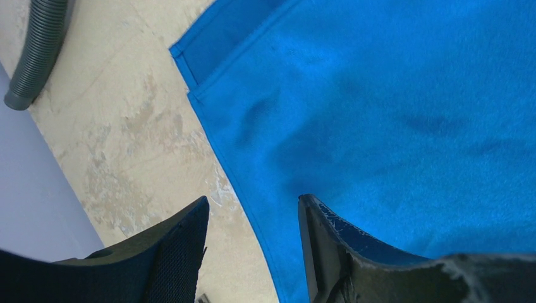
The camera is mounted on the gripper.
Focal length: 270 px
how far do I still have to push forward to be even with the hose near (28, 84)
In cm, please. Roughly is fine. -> The hose near (28, 84): 17 cm.
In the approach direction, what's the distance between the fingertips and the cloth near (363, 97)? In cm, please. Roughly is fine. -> Roughly 5 cm.
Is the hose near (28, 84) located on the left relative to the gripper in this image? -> yes
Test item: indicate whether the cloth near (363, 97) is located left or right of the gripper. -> Easy: right.
